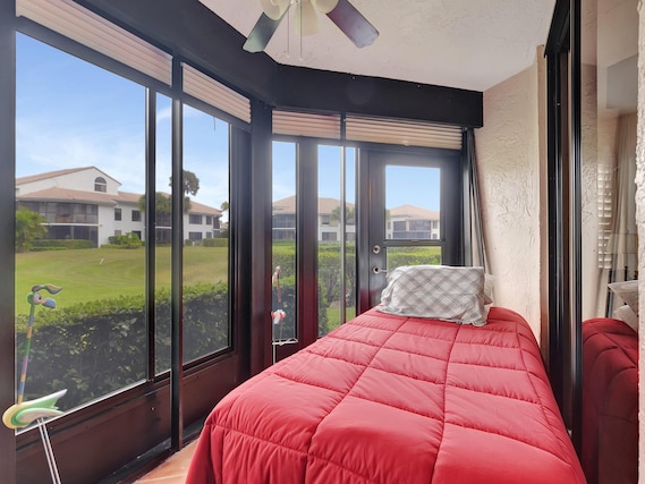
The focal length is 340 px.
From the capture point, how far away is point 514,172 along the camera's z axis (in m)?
2.71

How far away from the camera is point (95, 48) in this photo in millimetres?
1510

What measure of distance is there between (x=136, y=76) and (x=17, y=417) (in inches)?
61.4

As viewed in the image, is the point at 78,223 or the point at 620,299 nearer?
the point at 620,299

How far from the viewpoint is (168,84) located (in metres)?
1.88

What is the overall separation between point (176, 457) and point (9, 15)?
2155mm

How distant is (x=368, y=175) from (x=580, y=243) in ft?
6.22

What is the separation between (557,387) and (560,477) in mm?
1399

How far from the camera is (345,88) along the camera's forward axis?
2815 mm

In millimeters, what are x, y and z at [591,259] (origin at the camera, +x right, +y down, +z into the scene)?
(938, 60, 1234)

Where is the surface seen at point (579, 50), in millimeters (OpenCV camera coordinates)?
(997, -745, 1368)

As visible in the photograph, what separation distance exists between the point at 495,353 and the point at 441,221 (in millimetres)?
1752

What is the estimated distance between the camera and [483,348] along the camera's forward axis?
169cm

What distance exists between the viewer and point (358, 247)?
3.01 metres

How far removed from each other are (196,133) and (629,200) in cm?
218

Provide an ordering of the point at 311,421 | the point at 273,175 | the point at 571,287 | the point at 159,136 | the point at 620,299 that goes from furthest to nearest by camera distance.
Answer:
the point at 273,175, the point at 159,136, the point at 571,287, the point at 311,421, the point at 620,299

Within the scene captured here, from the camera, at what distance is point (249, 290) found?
99.3 inches

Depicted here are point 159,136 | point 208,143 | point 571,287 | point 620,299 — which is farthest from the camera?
point 208,143

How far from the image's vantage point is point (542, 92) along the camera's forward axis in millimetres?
2281

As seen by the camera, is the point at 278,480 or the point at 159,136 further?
the point at 159,136

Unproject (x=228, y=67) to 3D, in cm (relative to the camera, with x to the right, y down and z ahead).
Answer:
(-61, -112, 215)

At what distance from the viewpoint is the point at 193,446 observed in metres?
1.95

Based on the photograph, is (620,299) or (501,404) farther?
(501,404)
